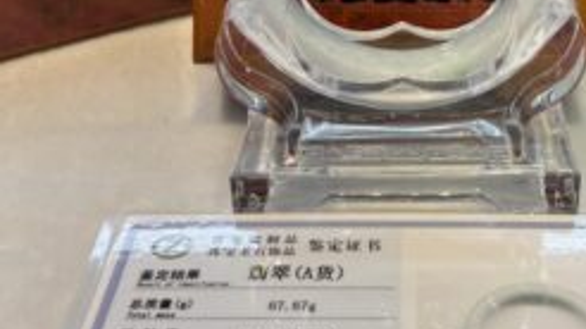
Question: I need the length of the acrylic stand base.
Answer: 73 mm

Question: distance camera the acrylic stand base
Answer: 365 mm

